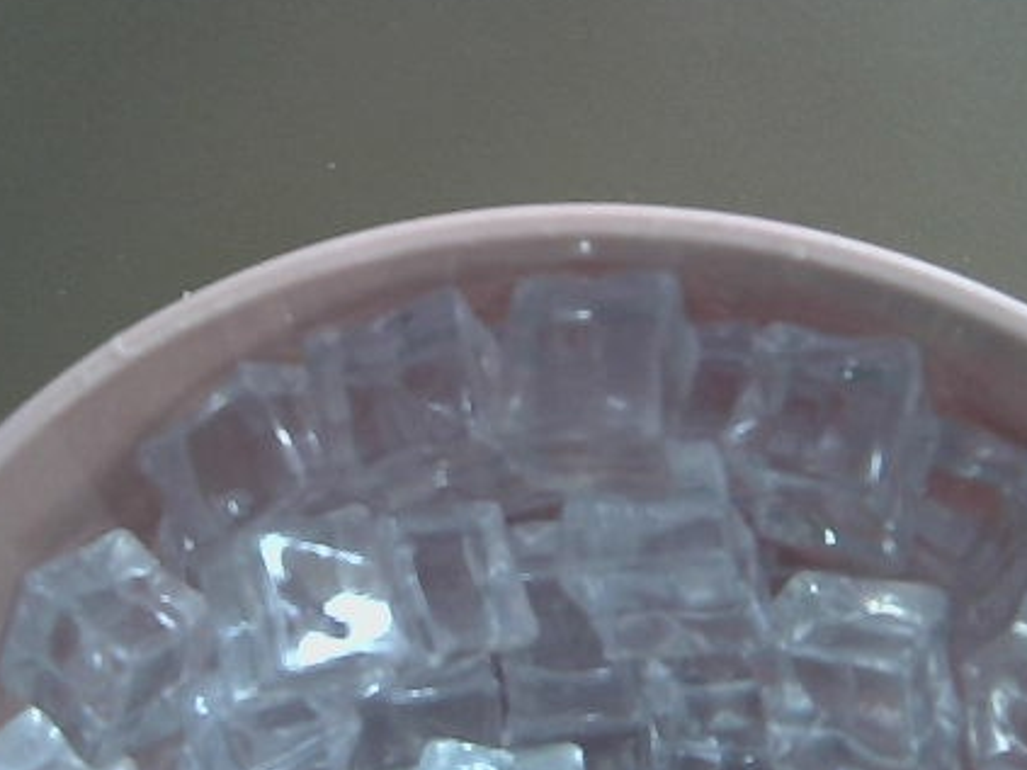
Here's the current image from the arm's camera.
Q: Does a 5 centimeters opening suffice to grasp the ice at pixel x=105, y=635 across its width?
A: Yep.
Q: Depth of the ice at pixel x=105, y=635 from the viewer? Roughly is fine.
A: Approximately 16 centimeters.
